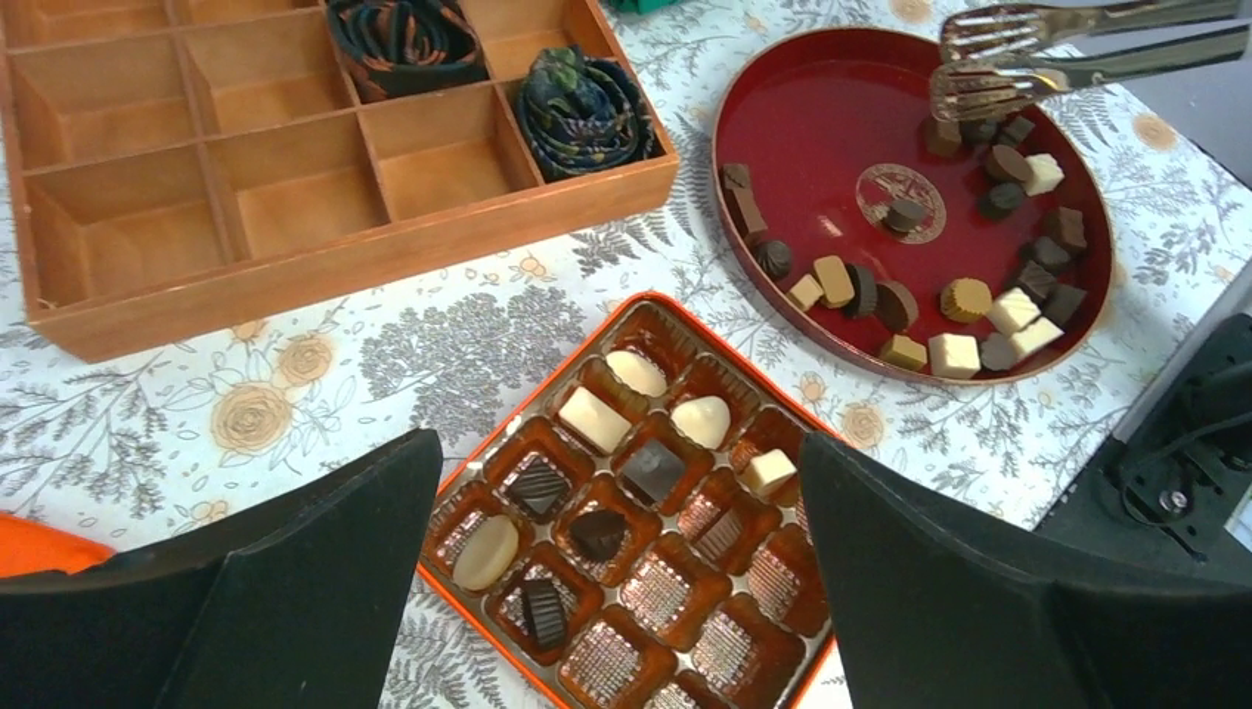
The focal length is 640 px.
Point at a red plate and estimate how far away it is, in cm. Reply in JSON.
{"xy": [823, 111], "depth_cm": 48.9}
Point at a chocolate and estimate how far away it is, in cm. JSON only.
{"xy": [597, 528], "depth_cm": 32.3}
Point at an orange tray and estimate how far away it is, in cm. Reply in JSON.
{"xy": [697, 631], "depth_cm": 31.9}
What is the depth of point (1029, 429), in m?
0.413
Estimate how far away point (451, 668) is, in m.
0.308
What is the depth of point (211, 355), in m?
0.346
